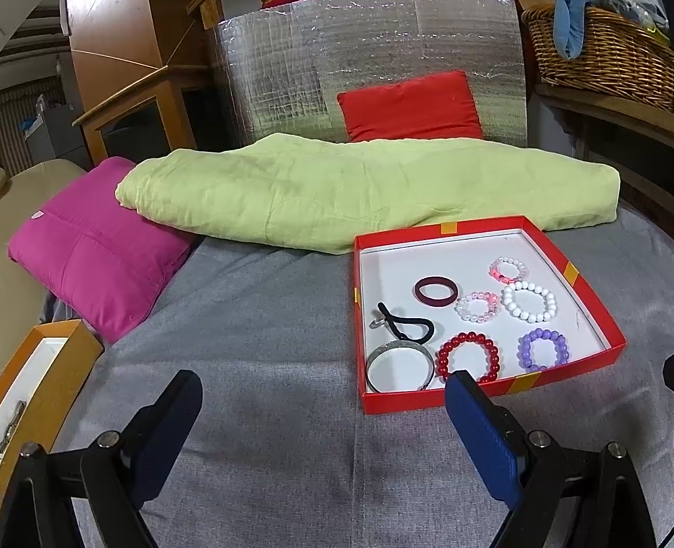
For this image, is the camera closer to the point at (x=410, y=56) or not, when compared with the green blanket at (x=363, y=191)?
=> no
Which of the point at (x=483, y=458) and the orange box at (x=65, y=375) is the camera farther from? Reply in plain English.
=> Of the point at (x=483, y=458) and the orange box at (x=65, y=375), the one farther from the camera is the orange box at (x=65, y=375).
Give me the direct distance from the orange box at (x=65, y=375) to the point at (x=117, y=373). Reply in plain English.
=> The direct distance between the orange box at (x=65, y=375) and the point at (x=117, y=373) works out to 3.4 inches.
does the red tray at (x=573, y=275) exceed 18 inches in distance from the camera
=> no
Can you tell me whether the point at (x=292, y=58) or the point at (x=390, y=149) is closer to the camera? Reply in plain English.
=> Between the point at (x=292, y=58) and the point at (x=390, y=149), the one more in the foreground is the point at (x=390, y=149).
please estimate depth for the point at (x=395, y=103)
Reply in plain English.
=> From the viewpoint of this photo, the point at (x=395, y=103) is 32.6 inches away.
